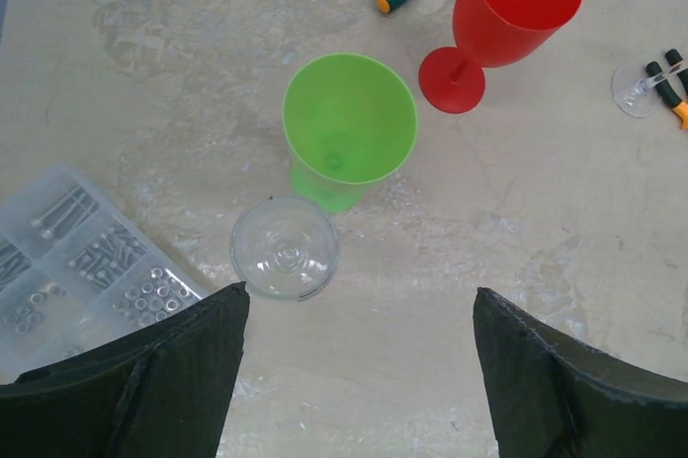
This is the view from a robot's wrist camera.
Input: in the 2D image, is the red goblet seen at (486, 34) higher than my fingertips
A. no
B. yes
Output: B. yes
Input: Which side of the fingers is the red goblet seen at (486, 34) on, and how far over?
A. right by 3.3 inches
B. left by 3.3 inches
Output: A. right by 3.3 inches
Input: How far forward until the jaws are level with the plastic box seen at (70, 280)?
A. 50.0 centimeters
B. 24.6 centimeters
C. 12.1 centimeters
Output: C. 12.1 centimeters
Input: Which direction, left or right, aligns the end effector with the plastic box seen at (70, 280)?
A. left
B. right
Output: A. left
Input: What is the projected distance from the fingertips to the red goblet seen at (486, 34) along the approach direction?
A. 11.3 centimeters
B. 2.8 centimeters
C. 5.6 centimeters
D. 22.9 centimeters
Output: D. 22.9 centimeters
